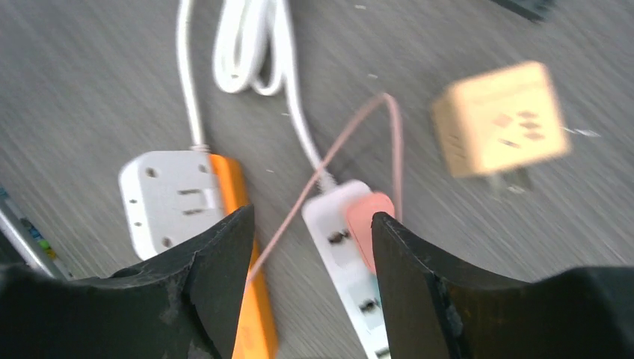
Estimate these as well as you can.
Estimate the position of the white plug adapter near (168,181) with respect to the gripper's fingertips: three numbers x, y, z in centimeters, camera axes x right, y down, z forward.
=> -8.3, -1.6, 3.6
